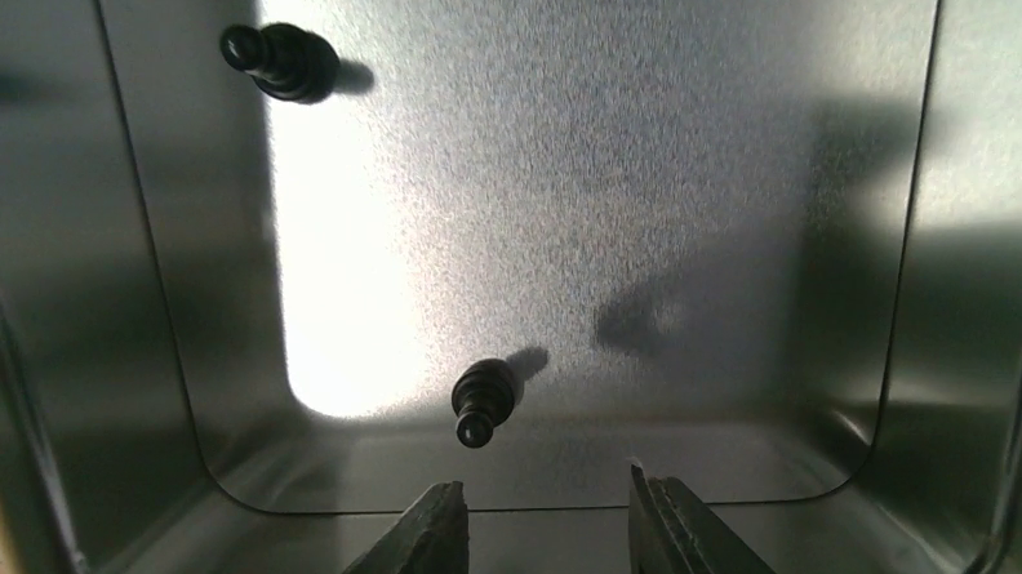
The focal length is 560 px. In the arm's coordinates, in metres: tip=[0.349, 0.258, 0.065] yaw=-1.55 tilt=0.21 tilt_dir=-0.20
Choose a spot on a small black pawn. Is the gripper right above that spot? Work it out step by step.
Small black pawn: pixel (283, 54)
Where the gripper would land: (554, 398)
Offset right in the image ≈ -0.053 m
Offset up in the image ≈ 0.081 m
Image right, in the arm's axes = (cos(yaw), sin(yaw)) = (cos(-1.55), sin(-1.55)) = (0.021, -1.000)
Image up, in the arm's axes = (-sin(yaw), cos(yaw)) = (1.000, 0.021)
Move = offset right × image right + offset up × image up = -0.053 × (0.021, -1.000) + 0.081 × (1.000, 0.021) = (0.080, 0.055) m
Target = tip + move = (0.349, 0.258) + (0.080, 0.055) = (0.429, 0.313) m
Length of the move = √(0.080² + 0.055²) = 0.097 m
Lined up (within 0.02 m)? 0.097 ≥ 0.02, so no
